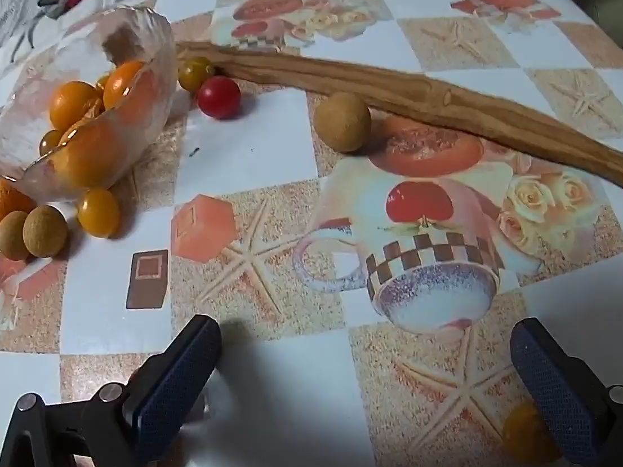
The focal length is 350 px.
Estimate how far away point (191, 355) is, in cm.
8.6
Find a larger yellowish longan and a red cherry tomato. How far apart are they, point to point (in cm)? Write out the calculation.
Larger yellowish longan: pixel (343, 123), depth ≈ 13.3 cm
Red cherry tomato: pixel (218, 94), depth ≈ 15.1 cm
Offset across the image ≈ 6.7 cm
Depth offset = 15.1 - 13.3 = 1.8 cm
Distance = sqrt(offset across the image^2 + depth offset^2) = sqrt(6.7^2 + 1.8^2) = 6.9 cm
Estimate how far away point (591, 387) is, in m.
0.07
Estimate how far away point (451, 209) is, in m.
0.14
